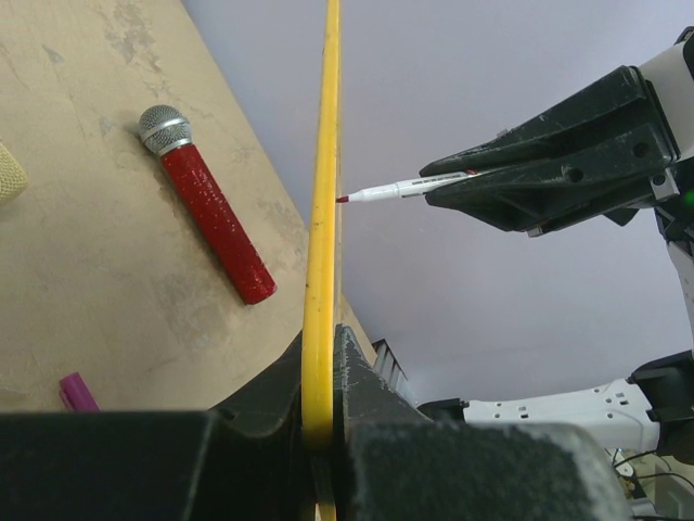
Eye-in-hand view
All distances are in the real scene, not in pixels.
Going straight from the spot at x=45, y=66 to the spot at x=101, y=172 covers 10.3 cm.
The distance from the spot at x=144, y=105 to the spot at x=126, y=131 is 6.2 cm.
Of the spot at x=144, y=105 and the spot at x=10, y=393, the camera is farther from the spot at x=144, y=105.
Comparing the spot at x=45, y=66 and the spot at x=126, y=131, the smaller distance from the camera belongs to the spot at x=45, y=66.
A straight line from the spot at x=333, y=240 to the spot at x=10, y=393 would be 25.5 cm long.
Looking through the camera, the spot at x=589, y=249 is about 68.6 cm away.
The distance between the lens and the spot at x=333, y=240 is 10.0 cm.
